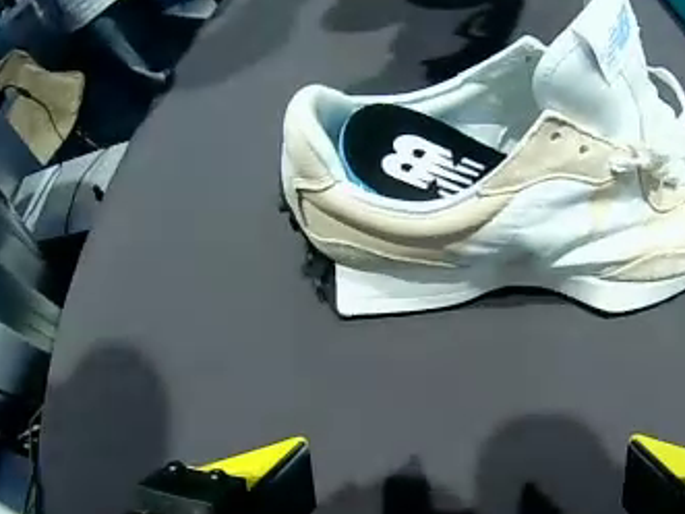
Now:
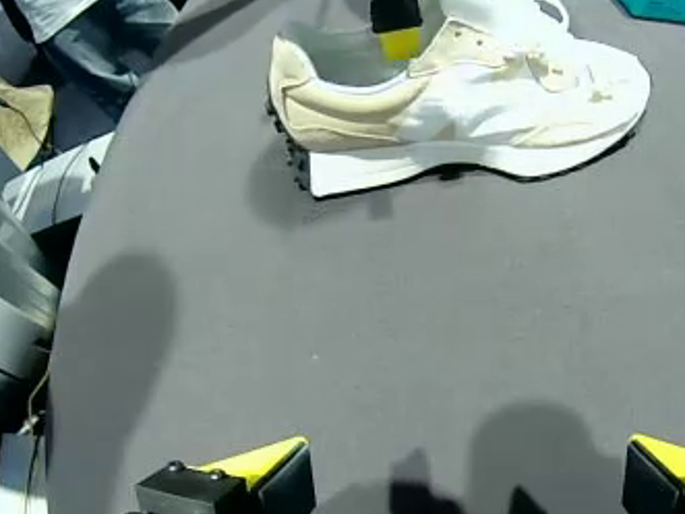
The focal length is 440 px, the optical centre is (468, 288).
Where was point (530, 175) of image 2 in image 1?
[616, 310]
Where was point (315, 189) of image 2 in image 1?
[341, 307]
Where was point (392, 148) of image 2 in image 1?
[446, 271]
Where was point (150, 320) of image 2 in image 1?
[143, 434]
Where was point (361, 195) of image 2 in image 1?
[399, 320]
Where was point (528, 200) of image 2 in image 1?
[609, 343]
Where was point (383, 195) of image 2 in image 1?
[429, 322]
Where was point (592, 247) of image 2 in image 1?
[677, 411]
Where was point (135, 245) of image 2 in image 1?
[128, 331]
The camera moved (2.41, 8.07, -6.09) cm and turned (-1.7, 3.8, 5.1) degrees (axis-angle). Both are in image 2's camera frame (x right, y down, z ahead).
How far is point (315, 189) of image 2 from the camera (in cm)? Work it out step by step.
In image 1: (341, 307)
Lens distortion: too large to triangulate
Depth ≈ 29.6 cm
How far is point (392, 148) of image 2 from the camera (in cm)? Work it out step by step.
In image 1: (446, 271)
Lens distortion: too large to triangulate
Depth ≈ 28.1 cm
